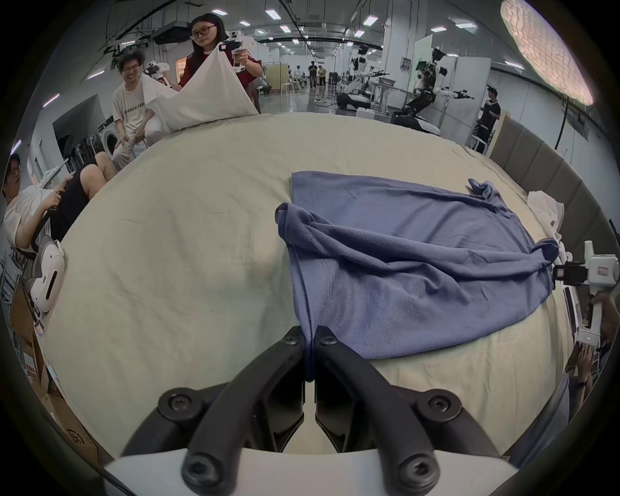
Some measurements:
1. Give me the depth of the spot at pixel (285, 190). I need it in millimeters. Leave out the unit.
286
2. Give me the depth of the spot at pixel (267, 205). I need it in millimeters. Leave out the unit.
260
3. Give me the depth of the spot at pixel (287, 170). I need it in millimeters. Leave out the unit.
328
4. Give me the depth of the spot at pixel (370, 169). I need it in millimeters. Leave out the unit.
347
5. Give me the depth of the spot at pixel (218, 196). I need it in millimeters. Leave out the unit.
277
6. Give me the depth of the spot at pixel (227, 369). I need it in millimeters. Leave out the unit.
129
